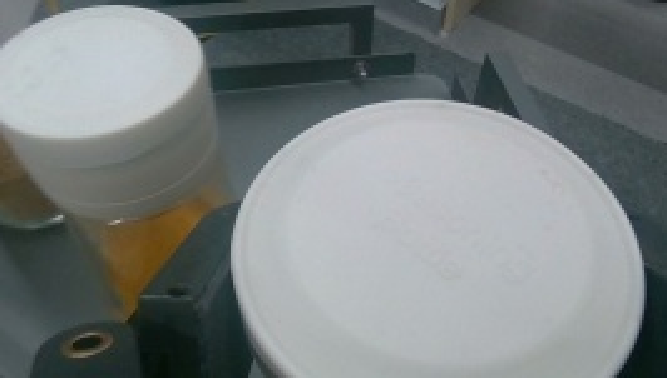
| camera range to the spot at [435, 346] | 2.6 in |
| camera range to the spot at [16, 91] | 5.3 in |
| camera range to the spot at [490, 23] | 68.4 in |
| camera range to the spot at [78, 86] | 5.3 in |
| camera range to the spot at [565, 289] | 2.8 in |
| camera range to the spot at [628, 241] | 3.0 in |
